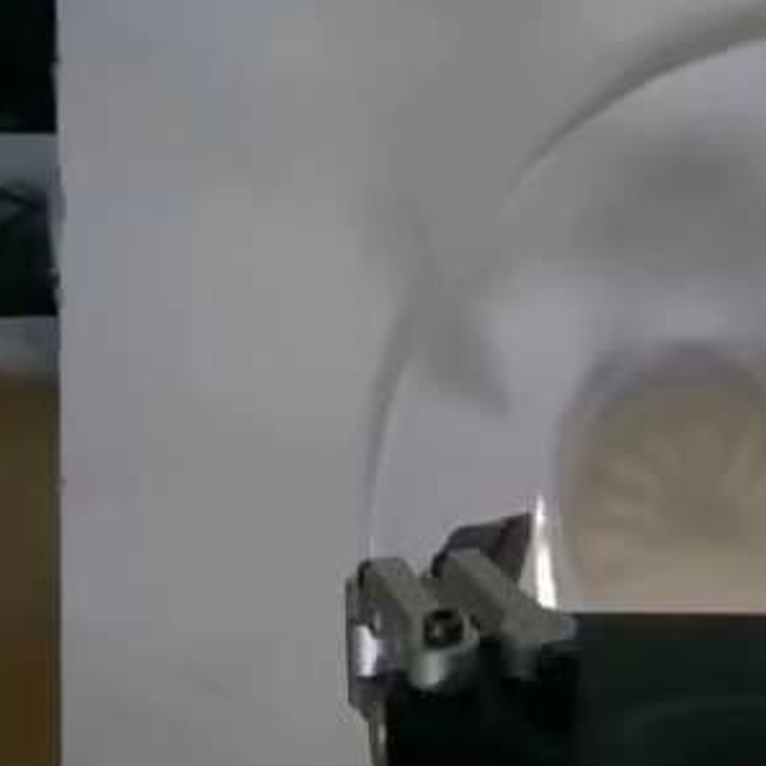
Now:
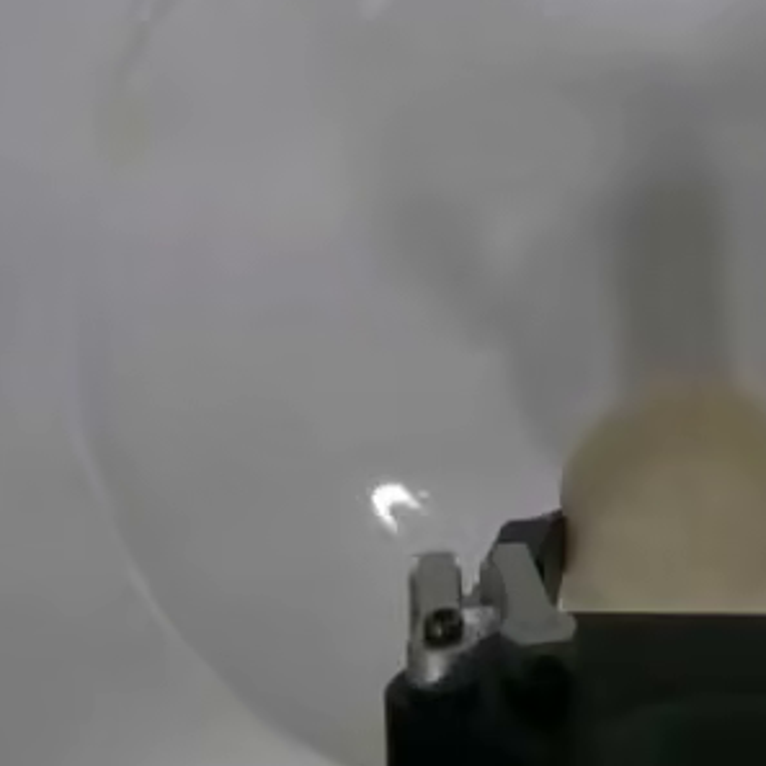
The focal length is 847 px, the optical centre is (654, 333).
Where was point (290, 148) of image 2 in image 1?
[578, 355]
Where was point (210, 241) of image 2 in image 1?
[501, 448]
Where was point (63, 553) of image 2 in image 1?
[349, 755]
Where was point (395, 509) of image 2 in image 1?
hidden
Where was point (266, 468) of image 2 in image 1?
hidden
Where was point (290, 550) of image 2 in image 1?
hidden
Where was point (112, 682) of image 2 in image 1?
out of view
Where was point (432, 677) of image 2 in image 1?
on the gripper
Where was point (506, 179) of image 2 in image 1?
out of view
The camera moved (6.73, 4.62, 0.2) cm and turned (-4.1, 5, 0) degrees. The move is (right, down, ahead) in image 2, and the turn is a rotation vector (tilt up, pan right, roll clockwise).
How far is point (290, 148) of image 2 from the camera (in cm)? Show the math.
Same point in image 1: (578, 355)
Lens distortion: small
Without the rotation = (578, 355) rotated by (4.1, -5, 0) degrees = (503, 294)
Parallax in x = 503 − 290 = 213 px
Pixels from centre = 503 − 654 = -151 px
Depth = (focal length × move right − pixels from centre × move ahead) ÷ parallax = (847 × 6.73 − (-151) × 0.2) ÷ 213 = (5700.31 − (-30.2)) ÷ 213 = 5730.51 ÷ 213 = 26.9 cm
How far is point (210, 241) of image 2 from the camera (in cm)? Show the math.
Same point in image 1: (501, 448)
Lens distortion: small
Without the rotation = (501, 448) rotated by (4.1, -5, 0) degrees = (425, 388)
Parallax in x = 425 − 210 = 215 px
Pixels from centre = 425 − 654 = -229 px
Depth = (focal length × move right − pixels from centre × move ahead) ÷ parallax = (847 × 6.73 − (-229) × 0.2) ÷ 215 = (5700.31 − (-45.8)) ÷ 215 = 5746.11 ÷ 215 = 26.7 cm
